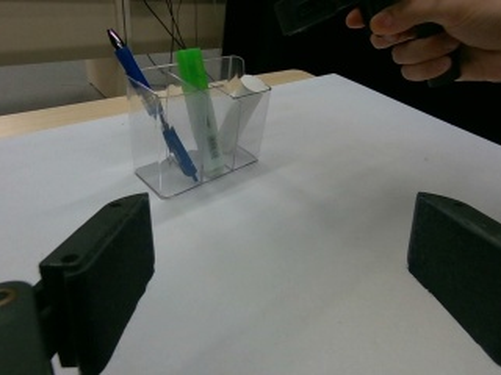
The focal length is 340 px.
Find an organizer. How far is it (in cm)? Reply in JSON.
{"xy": [201, 122], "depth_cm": 29.2}
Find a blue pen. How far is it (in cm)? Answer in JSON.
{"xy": [122, 52], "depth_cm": 26.9}
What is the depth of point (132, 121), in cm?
30.0
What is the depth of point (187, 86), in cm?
31.0
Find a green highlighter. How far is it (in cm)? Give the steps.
Pixel: (190, 57)
Edge pixels: (187, 49), (214, 176)
Apparent span = √((214 - 187)² + (176 - 49)²) = 130 px
Physical span ≈ 12.0 cm
Depth = focal length × physical span / apparent span = 340 × 12.0 / 130 = 31.4 cm
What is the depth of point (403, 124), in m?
0.532
